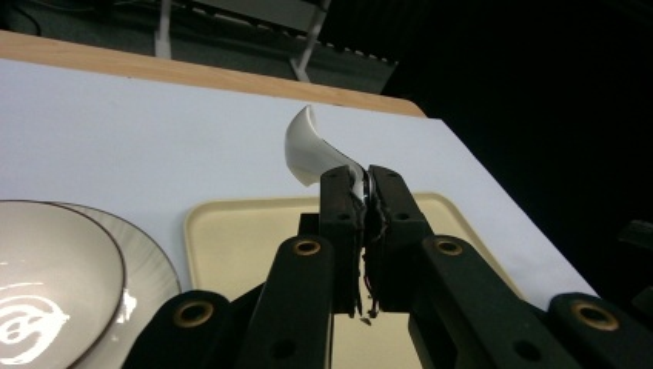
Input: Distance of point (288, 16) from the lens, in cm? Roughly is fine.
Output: 192 centimetres.
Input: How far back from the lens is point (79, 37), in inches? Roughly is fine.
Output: 59 inches.
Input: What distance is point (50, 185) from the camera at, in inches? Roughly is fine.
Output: 11 inches.
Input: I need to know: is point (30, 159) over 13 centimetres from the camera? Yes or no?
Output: Yes.
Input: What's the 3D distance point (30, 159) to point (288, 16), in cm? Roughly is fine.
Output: 188 centimetres.
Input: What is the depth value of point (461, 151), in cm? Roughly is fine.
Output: 68 centimetres.
